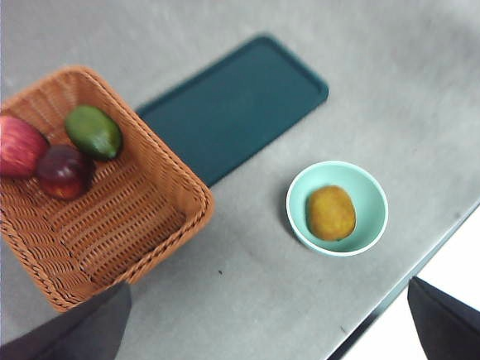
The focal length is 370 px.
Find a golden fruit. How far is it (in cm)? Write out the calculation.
Pixel: (332, 212)
Edge pixels: (327, 185), (334, 240)
Size in pixels = sqrt((334 - 327)**2 + (240 - 185)**2) = 55 px
Physical size ~ 6.9 cm
Distance = focal length * physical size / size in pixels = 370 * 6.9 / 55 = 46.4 cm
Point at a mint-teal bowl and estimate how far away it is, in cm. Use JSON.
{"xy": [370, 186], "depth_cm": 46.2}
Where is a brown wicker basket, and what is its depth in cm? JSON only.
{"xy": [123, 216], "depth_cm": 46.8}
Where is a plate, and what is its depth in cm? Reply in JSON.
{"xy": [236, 103], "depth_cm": 55.9}
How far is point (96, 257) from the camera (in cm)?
44.3
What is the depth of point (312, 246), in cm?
42.4
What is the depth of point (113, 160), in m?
0.50
